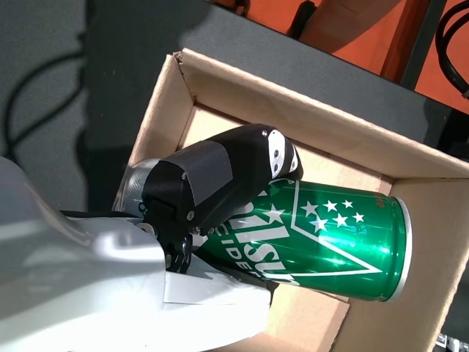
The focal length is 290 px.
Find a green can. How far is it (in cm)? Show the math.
Location: (335, 240)
Edges: (231, 218), (410, 254)
Size in pixels = √((410 − 231)² + (254 − 218)²) = 183 px
Physical size ≈ 6.9 cm
Distance from the camera = focal length × physical size / size in pixels = 290 × 6.9 / 183 = 10.9 cm
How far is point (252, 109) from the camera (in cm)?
20.5
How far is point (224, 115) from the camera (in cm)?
24.8
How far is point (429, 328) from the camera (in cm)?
16.9
